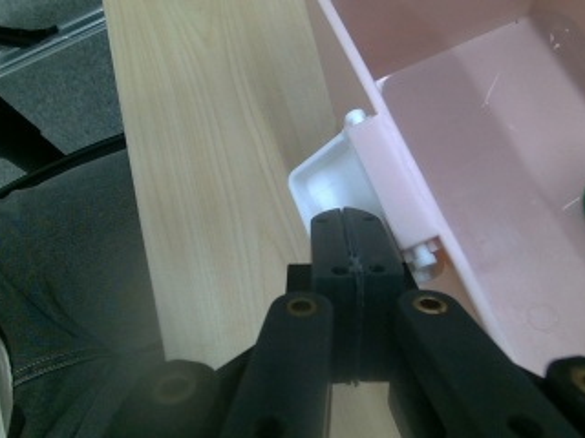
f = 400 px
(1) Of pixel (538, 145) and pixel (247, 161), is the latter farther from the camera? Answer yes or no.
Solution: Yes.
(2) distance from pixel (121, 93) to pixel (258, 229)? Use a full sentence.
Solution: As the crow flies, pixel (121, 93) to pixel (258, 229) is 14.5 cm.
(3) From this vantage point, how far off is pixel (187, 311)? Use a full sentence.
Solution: Looking through the camera, pixel (187, 311) is about 22.7 cm away.
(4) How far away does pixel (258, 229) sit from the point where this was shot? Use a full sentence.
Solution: Along the camera's viewing axis, pixel (258, 229) is 23.1 cm out.
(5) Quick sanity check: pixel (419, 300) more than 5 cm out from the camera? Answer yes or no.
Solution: Yes.
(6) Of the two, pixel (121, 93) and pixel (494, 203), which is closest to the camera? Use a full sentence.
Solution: Of pixel (121, 93) and pixel (494, 203), the camera is closer to pixel (494, 203).
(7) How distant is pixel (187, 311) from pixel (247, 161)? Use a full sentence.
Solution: The vector from pixel (247, 161) to pixel (187, 311) has a length of 9.5 cm.
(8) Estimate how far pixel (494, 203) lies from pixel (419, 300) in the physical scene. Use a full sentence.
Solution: The Euclidean distance from pixel (419, 300) to pixel (494, 203) measures 15.4 cm.
